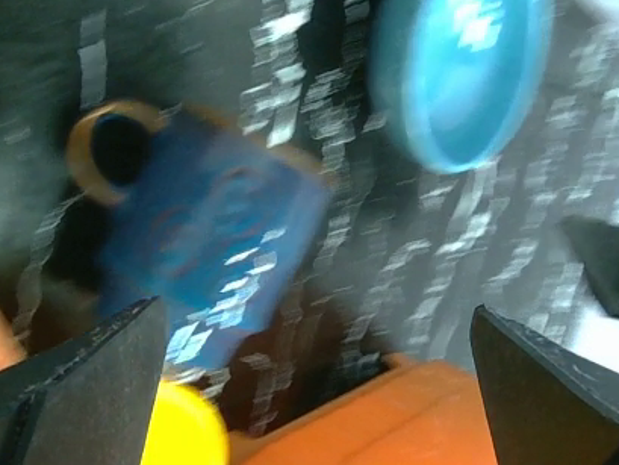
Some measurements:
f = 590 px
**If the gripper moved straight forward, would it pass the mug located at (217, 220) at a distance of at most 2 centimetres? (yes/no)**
no

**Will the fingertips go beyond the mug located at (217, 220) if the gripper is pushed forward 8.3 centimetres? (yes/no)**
yes

